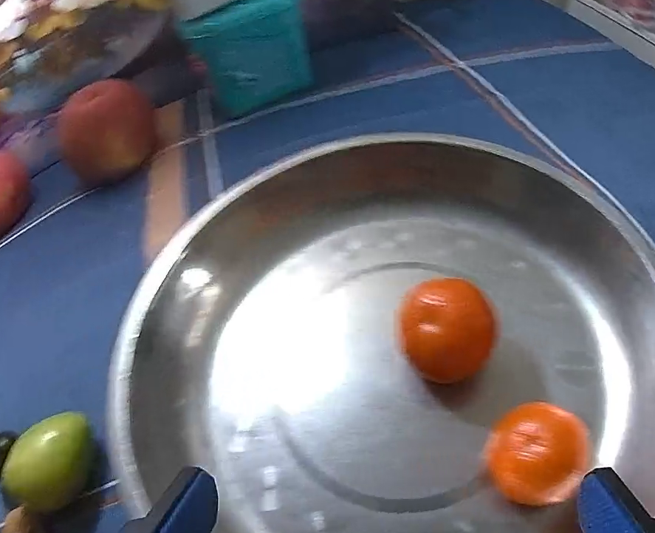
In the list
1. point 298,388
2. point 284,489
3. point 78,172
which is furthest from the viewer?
point 78,172

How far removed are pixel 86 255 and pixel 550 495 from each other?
0.279 m

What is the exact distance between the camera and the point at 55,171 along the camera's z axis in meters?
0.352

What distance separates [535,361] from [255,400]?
119mm

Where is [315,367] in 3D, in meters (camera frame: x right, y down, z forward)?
(-0.005, 0.043, 0.189)

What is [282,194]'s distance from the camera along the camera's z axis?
223 mm

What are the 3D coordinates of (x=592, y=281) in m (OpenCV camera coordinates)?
(0.117, 0.003, 0.178)

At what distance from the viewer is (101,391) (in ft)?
0.653

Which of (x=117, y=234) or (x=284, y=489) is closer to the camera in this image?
(x=284, y=489)

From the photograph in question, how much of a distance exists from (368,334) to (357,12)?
0.309 metres

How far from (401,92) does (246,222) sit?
16.3 cm

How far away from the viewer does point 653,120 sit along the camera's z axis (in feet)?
0.858

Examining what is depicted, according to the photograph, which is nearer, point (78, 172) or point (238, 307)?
point (238, 307)

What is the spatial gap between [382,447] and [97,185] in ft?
0.894

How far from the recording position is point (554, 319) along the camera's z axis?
0.588ft

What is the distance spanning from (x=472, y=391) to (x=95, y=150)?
0.278m

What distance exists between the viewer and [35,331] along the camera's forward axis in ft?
0.764

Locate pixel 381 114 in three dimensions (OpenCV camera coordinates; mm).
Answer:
(33, -103, 292)

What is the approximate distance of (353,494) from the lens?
15.3 centimetres

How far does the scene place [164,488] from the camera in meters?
0.145

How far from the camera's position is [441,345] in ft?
0.499

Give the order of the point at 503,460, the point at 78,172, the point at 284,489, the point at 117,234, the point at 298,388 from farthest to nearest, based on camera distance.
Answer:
the point at 78,172 → the point at 117,234 → the point at 298,388 → the point at 284,489 → the point at 503,460

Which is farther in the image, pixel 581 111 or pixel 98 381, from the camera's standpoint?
pixel 581 111
